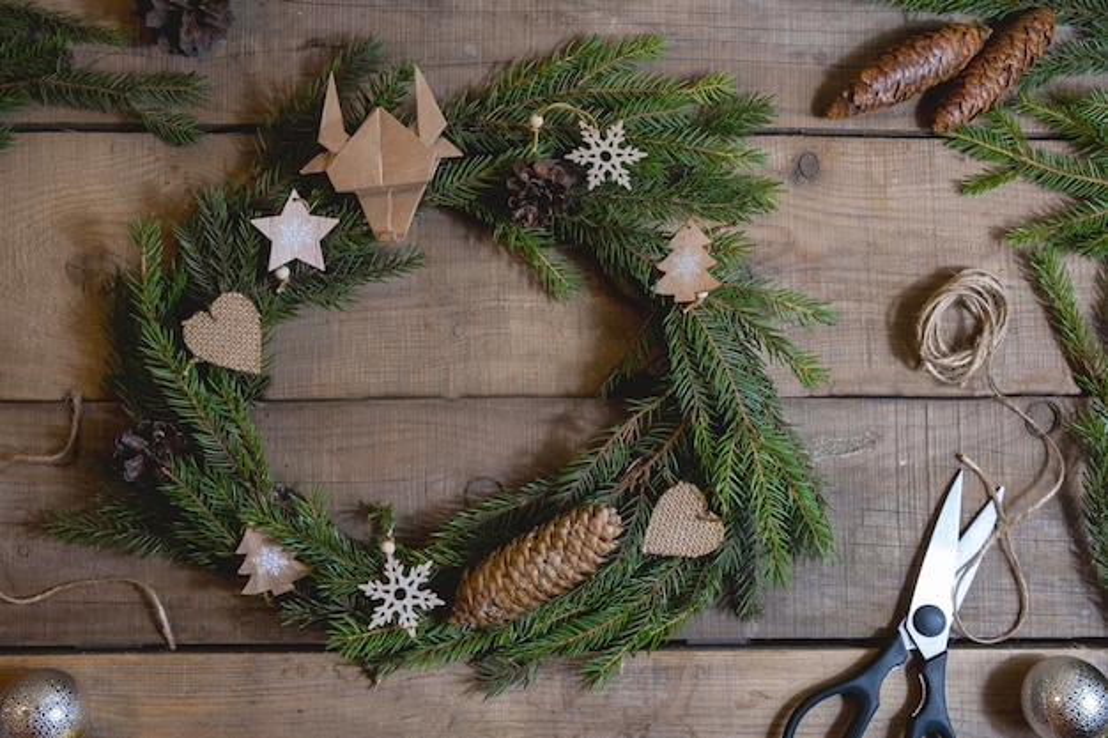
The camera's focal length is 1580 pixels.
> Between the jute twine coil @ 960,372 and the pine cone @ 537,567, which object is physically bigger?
the jute twine coil
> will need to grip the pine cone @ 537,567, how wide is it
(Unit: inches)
1.6 inches
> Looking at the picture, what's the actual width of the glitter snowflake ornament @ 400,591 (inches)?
1.7 inches
